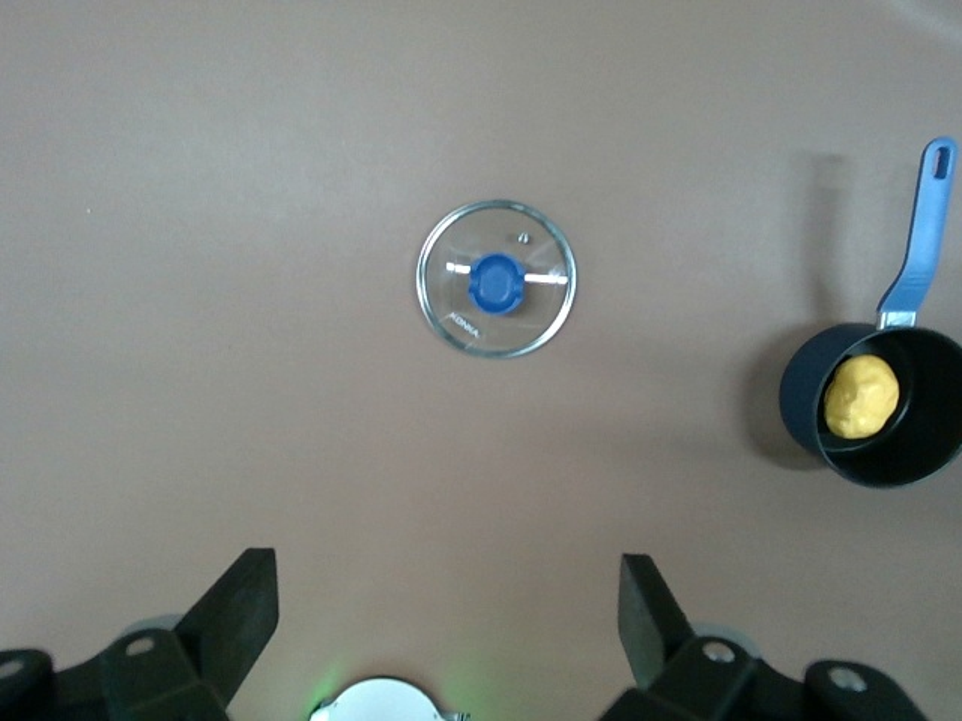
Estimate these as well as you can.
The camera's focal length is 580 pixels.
**The blue knob at pixel <496, 289> is on the left or the right of the end effector?**
Right.

**How far does the hand need to go straight ahead to be even with the blue knob at pixel <496, 289> (cm)?**
43.6 centimetres in the pointing direction.

